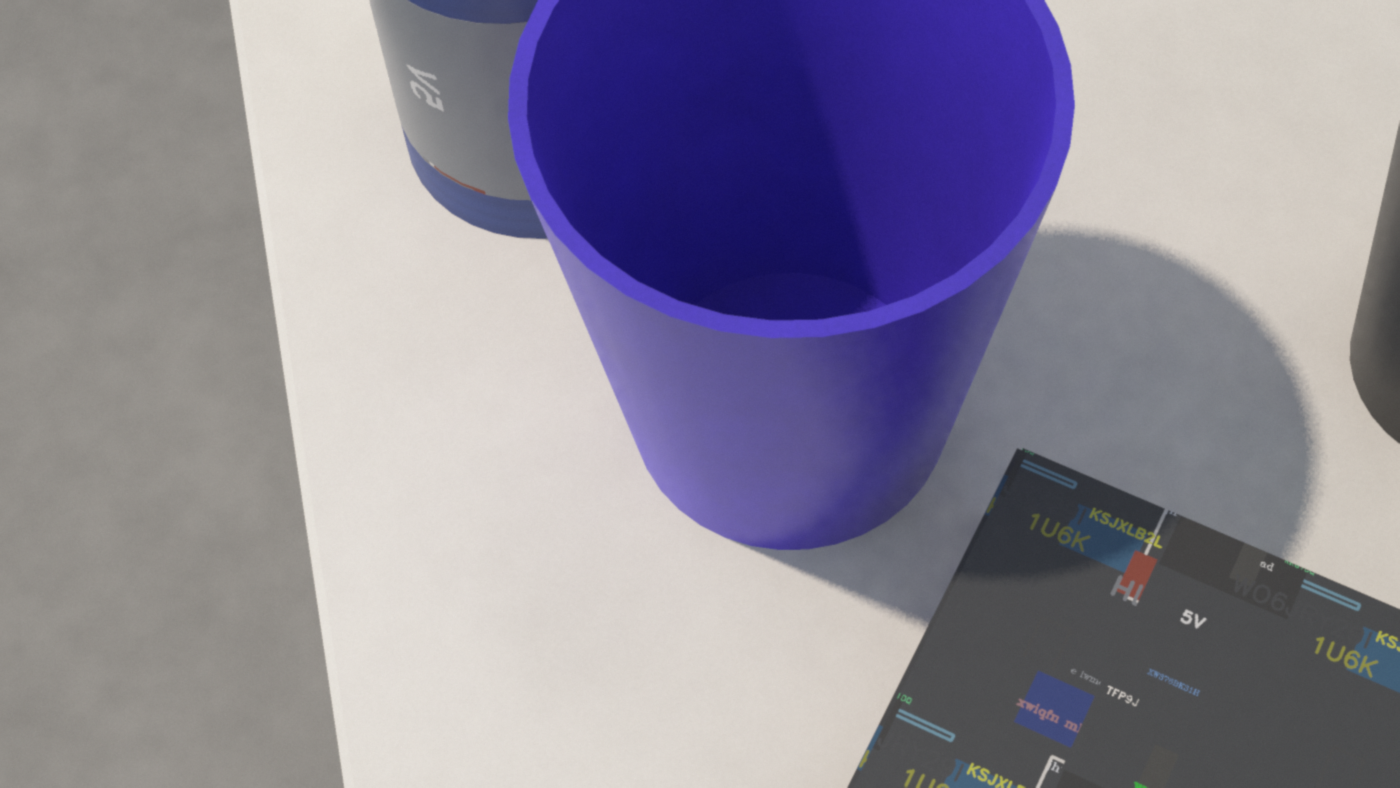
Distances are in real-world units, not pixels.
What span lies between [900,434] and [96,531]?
79.7 centimetres

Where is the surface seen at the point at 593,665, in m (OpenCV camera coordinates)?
(-0.020, 0.052, 0.447)

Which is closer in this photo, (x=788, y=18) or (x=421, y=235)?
(x=788, y=18)

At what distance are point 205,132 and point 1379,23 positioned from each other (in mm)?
840

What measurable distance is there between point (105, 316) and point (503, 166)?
2.522 ft

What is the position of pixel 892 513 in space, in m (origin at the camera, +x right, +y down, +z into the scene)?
(0.037, 0.023, 0.457)

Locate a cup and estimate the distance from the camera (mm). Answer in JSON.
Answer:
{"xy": [791, 222], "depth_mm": 469}

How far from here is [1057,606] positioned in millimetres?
413

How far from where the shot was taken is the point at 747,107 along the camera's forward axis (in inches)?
17.33

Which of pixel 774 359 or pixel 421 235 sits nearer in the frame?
pixel 774 359

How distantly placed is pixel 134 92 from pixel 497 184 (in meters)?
0.832

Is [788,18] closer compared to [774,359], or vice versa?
[774,359]

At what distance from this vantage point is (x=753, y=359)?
0.365 metres

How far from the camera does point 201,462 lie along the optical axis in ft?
3.774

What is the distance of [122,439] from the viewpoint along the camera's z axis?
115.8 cm

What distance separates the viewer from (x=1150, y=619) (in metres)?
0.411

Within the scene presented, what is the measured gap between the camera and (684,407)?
396 millimetres

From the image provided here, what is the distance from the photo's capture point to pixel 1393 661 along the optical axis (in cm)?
40.6
